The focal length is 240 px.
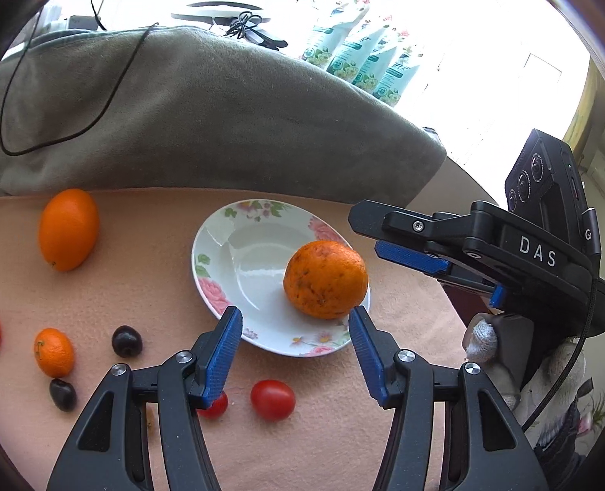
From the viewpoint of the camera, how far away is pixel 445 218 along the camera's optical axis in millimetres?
90

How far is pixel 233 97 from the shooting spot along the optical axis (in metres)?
0.184

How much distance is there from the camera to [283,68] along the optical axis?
0.185 meters

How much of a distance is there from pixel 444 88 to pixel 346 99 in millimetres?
1405

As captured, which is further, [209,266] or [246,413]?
[209,266]

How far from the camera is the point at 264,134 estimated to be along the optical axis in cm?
23.3

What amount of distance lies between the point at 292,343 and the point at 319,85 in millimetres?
253

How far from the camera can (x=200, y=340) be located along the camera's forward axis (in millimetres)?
86

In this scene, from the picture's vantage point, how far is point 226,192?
0.277 metres

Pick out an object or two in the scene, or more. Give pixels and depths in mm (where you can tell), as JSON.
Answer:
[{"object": "cherry tomato", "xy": [273, 399], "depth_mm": 131}, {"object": "small mandarin", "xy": [54, 352]}, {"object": "flowered plate", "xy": [217, 271], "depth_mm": 193}, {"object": "peach cloth", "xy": [340, 436], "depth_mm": 142}]

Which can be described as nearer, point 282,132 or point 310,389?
point 310,389

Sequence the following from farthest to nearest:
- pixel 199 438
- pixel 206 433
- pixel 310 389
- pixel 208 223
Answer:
pixel 208 223 > pixel 310 389 > pixel 206 433 > pixel 199 438

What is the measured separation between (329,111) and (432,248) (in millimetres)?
218

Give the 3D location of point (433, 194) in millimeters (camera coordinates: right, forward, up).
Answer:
(298, 469, 118)

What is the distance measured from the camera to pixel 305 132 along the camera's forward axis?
0.828 feet

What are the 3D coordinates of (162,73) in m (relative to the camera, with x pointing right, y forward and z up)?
(-0.124, 0.140, 0.156)

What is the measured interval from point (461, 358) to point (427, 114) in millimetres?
1469

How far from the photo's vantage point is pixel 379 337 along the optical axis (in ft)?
0.287
